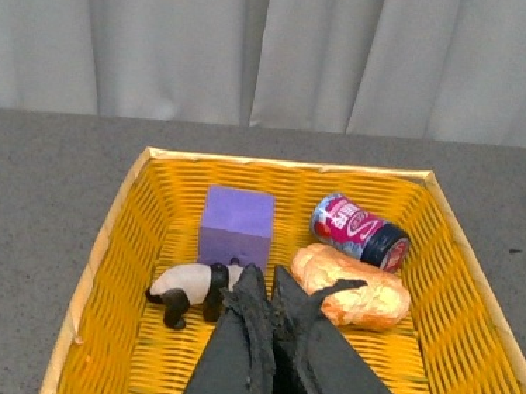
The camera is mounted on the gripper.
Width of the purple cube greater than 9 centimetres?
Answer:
nope
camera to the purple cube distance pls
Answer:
46.1 centimetres or so.
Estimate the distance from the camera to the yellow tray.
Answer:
Somewhere near 40.3 centimetres.
